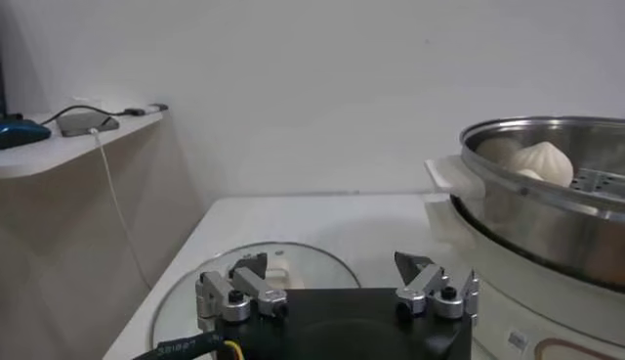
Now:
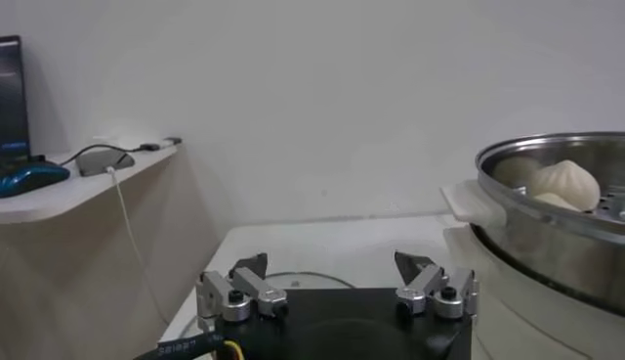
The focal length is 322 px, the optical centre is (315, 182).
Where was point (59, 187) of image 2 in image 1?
[39, 145]
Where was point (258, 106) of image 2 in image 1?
[248, 75]
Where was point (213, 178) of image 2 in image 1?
[199, 147]
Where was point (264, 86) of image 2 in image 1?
[254, 55]
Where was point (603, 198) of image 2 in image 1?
[575, 179]
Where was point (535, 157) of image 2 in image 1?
[516, 138]
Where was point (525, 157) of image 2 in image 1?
[507, 137]
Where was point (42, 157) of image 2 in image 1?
[19, 115]
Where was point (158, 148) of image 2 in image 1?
[144, 113]
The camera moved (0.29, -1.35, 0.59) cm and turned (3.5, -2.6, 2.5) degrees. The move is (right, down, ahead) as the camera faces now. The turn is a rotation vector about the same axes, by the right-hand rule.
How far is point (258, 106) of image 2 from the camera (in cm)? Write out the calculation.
Same point in image 1: (248, 75)
Lens distortion: small
Corrected for the turn = (248, 75) rotated by (-3.5, 2.6, -2.5) degrees = (260, 100)
Parallax in y = 100 - 106 = -6 px, too small to triangulate
Depth by eye ≈ 67.1 cm
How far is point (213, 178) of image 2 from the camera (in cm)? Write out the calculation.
Same point in image 1: (199, 147)
Lens distortion: small
Corrected for the turn = (199, 147) rotated by (-3.5, 2.6, -2.5) degrees = (215, 172)
Parallax in y = 172 - 178 = -6 px, too small to triangulate
Depth by eye ≈ 73.4 cm
